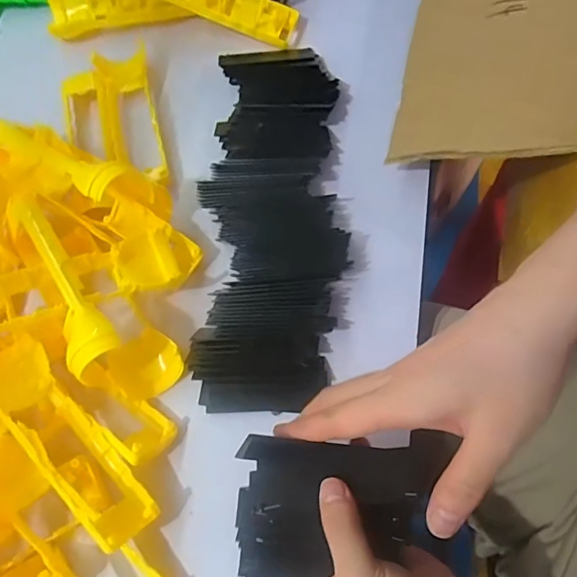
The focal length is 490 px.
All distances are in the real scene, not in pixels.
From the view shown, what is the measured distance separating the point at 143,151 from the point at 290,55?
167 mm

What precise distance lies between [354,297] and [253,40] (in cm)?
28.8

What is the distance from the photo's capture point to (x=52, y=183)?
1.340 feet

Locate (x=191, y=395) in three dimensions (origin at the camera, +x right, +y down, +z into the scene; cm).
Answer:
(-7.4, 8.3, 37.8)

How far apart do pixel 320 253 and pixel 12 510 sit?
0.284 m

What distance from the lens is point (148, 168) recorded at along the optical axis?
46.9cm

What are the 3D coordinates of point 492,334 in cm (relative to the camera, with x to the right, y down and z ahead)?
(9.8, 2.2, 22.8)

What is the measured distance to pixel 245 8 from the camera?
0.528 metres

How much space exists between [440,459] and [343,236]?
0.192m

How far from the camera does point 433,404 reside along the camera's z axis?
0.744 feet

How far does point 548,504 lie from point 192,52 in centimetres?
52.4

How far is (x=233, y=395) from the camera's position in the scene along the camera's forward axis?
37.1 centimetres

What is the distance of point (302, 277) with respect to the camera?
38.4cm

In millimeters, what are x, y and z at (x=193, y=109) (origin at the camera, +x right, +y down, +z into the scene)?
(-88, -165, 496)

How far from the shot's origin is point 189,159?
473mm

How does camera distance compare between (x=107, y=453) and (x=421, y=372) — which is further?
(x=107, y=453)

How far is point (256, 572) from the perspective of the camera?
0.272 metres

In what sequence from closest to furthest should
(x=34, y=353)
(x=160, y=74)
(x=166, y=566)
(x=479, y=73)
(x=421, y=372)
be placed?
(x=421, y=372) < (x=166, y=566) < (x=34, y=353) < (x=479, y=73) < (x=160, y=74)

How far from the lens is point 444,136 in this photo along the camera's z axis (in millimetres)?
399

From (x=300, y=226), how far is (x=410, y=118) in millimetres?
130

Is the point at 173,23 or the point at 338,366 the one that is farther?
the point at 173,23

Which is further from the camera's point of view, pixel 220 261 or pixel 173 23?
pixel 173 23

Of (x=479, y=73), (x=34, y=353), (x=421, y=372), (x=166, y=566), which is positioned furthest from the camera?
(x=479, y=73)
